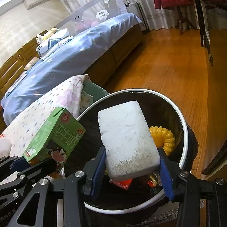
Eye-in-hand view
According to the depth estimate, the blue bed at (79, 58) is 75.9 centimetres from the camera.
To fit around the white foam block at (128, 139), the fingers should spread 4.5 centimetres.
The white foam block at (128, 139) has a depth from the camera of 11.6 centimetres.
